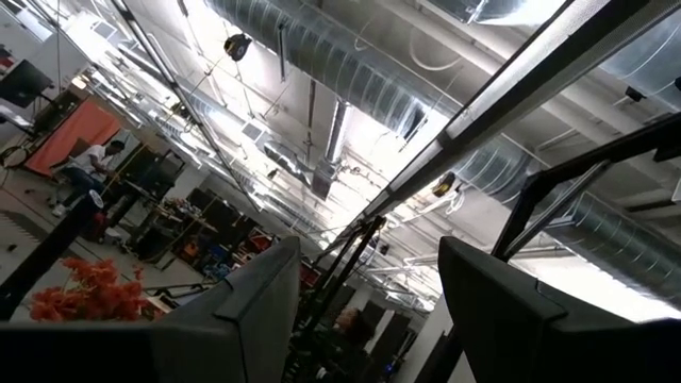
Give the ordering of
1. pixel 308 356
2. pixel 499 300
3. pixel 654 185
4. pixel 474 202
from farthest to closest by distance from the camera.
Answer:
pixel 474 202, pixel 654 185, pixel 308 356, pixel 499 300

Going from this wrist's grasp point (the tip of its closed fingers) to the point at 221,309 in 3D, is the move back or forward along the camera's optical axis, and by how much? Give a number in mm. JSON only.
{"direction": "back", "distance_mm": 47}

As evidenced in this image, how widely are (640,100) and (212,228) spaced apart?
5507mm

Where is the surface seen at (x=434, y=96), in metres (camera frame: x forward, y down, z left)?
(2.389, -0.681, -0.639)

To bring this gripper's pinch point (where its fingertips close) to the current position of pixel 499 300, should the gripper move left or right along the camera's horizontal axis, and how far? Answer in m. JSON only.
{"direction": "right", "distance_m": 0.022}

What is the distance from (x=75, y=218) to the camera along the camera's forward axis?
231.8cm

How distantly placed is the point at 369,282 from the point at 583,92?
4544 millimetres

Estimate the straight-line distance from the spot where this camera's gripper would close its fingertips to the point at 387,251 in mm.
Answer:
5857

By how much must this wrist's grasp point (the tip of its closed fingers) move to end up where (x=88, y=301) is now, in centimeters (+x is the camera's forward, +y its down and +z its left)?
(41.6, 14.6, 40.1)

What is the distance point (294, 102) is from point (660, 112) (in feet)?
11.22

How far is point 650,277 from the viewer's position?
2.47 meters

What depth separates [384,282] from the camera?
5.79 meters

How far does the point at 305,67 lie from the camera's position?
2.69 meters

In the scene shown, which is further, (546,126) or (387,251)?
(387,251)

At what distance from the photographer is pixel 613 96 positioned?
5.986 feet

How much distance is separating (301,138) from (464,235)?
2640 millimetres

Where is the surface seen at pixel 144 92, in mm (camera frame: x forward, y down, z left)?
(5385, -1613, 3127)

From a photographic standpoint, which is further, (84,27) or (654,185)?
(84,27)

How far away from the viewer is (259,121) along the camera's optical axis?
209.94 inches

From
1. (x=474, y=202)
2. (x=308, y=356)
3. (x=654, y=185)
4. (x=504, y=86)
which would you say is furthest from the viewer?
(x=474, y=202)

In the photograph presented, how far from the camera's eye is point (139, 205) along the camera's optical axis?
5503 millimetres

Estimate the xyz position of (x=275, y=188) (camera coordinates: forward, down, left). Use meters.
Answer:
(5.883, -0.094, 1.151)

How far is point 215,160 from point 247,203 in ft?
3.04

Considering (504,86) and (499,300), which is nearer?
(499,300)

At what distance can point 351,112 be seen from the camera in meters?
3.44

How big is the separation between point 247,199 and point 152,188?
4.874 ft

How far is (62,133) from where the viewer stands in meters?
5.03
